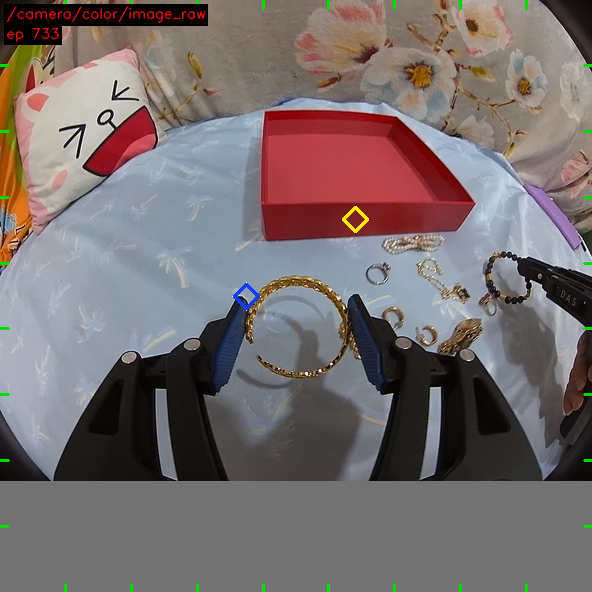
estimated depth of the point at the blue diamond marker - 18 centimeters
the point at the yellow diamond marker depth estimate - 21 centimeters
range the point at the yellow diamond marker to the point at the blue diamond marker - 12 centimeters
